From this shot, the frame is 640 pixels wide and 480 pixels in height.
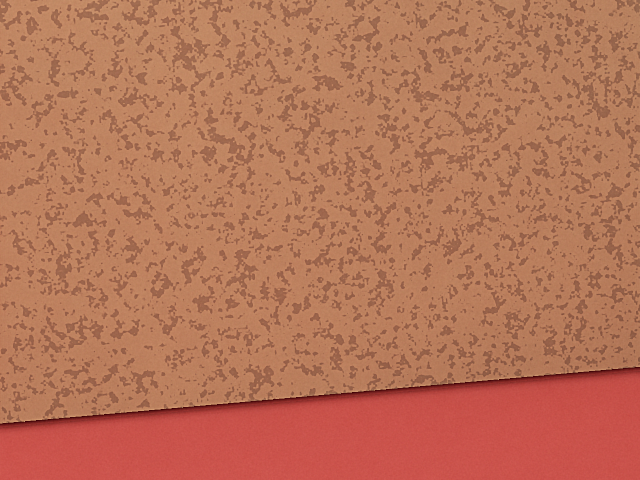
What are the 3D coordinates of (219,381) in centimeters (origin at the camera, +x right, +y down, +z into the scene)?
(-2.1, 2.9, 28.1)

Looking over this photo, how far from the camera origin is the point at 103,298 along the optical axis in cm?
27.7

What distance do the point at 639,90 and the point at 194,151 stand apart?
0.303 ft

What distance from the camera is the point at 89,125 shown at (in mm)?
273

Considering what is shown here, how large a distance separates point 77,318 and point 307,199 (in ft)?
0.171

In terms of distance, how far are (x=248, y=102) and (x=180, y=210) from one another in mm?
26

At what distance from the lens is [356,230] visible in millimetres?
281

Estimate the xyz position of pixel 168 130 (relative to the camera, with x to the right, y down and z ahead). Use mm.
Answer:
(-30, -22, 275)

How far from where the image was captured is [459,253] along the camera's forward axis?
284mm

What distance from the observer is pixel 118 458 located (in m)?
0.249

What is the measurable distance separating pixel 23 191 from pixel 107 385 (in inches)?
1.67

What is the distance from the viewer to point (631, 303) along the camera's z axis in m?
0.288

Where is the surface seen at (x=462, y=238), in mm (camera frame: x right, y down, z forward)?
(29, 0, 283)

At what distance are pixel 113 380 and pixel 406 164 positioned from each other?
74 millimetres

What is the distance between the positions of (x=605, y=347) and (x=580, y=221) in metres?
0.027

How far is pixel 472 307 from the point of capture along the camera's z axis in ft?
0.935

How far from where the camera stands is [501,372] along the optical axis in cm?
28.7

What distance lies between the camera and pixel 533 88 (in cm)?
28.2
